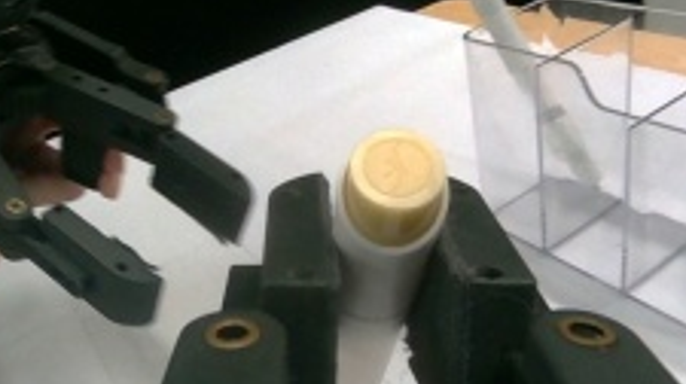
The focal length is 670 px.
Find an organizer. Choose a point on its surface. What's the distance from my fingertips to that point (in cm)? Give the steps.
Where the fingertips would meet: pixel (362, 229), depth ≈ 11.2 cm
Organizer: pixel (660, 114), depth ≈ 24.3 cm
Forward = object depth − fingertip depth = 24.3 − 11.2 = 13.1 cm
Right of the fingertips ≈ 12.0 cm
Down from the fingertips ≈ -3.5 cm
Straight-line distance = √(forward² + right² + down²) = √(13.1² + 12.0² + (-3.5)²) = 18.1 cm
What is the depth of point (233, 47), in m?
1.16
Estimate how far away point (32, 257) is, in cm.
19.1
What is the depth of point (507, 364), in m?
0.08
